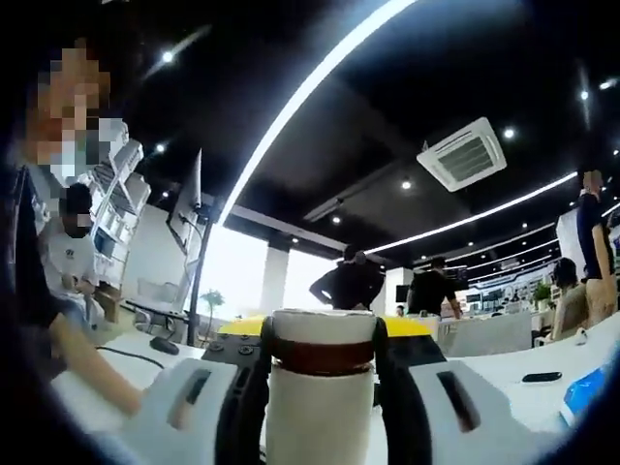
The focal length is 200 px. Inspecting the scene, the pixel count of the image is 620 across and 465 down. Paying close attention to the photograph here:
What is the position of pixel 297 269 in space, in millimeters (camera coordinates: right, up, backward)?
(-578, -1101, -5068)

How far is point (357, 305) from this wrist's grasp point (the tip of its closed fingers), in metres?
1.736

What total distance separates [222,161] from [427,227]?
407.1 centimetres

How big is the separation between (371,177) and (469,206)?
2.059m

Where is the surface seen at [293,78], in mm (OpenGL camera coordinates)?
(-280, 1486, -1661)

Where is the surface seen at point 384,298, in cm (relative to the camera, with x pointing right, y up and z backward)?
(195.2, -224.3, -582.6)

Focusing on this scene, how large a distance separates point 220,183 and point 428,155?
3.224 metres

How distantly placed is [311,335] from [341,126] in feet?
8.071

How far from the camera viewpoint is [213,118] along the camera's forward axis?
207.4 cm

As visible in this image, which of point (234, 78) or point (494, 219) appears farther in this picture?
point (494, 219)

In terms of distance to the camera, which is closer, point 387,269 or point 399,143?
point 399,143

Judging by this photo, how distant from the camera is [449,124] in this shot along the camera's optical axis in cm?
185.0

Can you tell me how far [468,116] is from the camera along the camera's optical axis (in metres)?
1.657

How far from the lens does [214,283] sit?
3.778 metres

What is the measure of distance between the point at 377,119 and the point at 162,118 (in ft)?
9.527

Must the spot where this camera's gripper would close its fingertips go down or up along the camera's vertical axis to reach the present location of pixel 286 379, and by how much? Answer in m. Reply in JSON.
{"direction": "down", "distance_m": 0.023}

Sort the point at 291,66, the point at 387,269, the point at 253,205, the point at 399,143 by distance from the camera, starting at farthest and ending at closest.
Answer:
1. the point at 387,269
2. the point at 253,205
3. the point at 399,143
4. the point at 291,66

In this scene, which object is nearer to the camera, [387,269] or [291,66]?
[291,66]

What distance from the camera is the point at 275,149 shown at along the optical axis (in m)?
2.618

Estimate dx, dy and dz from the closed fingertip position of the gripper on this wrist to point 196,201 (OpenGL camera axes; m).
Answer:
(-0.632, 0.176, -0.751)

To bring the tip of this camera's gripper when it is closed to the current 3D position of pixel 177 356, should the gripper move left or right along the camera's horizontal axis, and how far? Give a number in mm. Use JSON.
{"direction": "left", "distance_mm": 426}

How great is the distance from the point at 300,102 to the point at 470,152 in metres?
1.905

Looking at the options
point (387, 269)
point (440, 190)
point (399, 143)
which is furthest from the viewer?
point (387, 269)

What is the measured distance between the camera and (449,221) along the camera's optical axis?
360.1cm

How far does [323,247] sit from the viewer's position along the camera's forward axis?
5476mm

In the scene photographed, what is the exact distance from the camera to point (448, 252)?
4846mm

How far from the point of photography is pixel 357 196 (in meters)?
3.343
